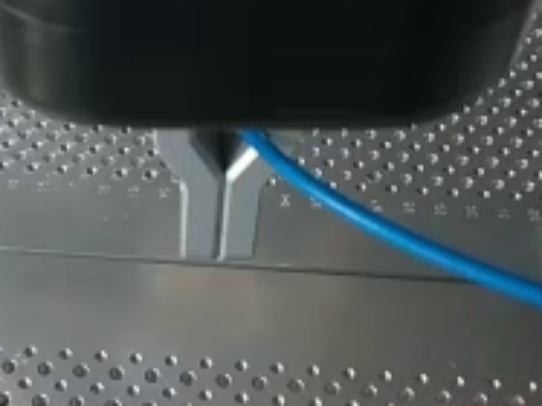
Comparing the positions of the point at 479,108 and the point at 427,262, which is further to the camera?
the point at 479,108

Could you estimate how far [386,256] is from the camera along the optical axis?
562mm

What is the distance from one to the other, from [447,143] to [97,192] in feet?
0.81

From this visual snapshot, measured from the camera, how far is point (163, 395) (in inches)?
18.87

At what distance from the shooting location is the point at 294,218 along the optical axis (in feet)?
1.88

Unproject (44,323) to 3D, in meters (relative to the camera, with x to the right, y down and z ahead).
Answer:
(-0.130, 0.070, 0.498)

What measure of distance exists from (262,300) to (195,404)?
0.263 ft

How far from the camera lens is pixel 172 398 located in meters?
0.48

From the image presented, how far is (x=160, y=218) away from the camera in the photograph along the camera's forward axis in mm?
558

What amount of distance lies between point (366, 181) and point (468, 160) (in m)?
0.07

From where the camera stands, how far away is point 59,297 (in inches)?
20.09

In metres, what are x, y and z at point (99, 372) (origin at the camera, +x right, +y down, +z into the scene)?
(-0.094, 0.094, 0.482)

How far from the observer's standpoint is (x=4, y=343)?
0.49 meters

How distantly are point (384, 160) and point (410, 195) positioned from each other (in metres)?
0.03

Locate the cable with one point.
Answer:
(470, 271)

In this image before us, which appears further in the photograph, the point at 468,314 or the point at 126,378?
the point at 468,314

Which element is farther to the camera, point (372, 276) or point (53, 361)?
point (372, 276)

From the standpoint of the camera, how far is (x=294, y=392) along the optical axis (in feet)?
1.61
